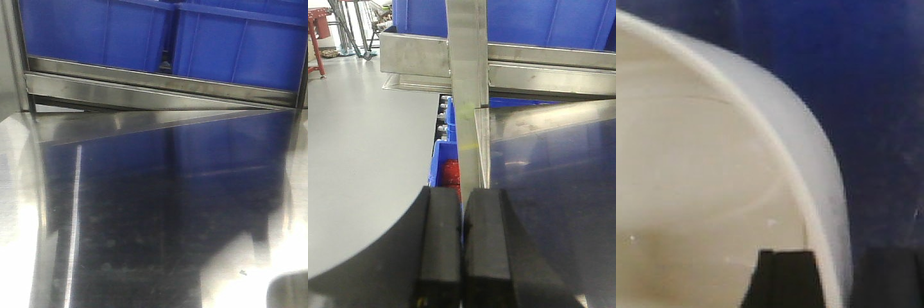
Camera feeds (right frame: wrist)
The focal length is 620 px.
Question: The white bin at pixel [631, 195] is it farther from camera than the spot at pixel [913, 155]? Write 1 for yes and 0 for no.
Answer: 0

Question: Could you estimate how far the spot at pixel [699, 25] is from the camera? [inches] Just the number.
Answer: 18.9

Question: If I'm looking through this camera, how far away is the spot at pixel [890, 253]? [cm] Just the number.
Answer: 10.5

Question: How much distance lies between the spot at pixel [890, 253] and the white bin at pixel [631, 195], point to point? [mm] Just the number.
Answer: 96

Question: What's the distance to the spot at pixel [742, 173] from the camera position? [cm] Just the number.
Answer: 17.3

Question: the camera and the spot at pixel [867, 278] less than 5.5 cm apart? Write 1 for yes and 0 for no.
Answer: 0

